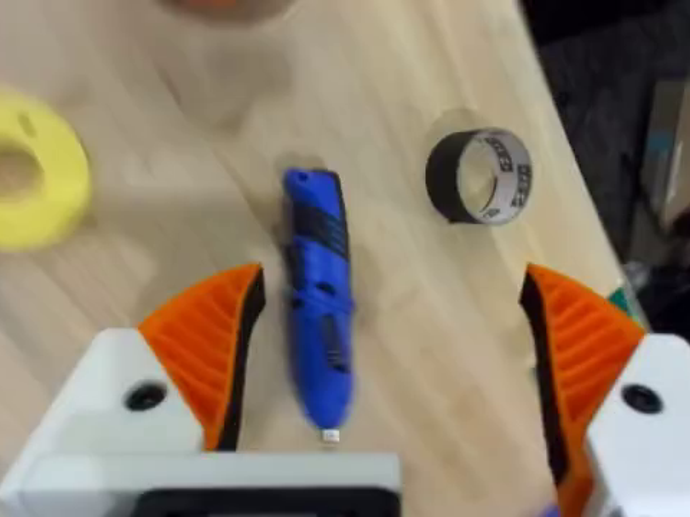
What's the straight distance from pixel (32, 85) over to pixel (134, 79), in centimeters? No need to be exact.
Just about 6 cm.
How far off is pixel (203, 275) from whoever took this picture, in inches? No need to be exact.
Its depth is about 16 in.
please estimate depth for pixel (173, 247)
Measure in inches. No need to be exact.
15 in or so.
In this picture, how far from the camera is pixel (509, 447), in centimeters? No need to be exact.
It's about 55 cm away.
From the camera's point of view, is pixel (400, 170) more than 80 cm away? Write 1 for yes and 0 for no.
0
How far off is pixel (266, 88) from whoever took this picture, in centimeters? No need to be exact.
Roughly 40 cm.
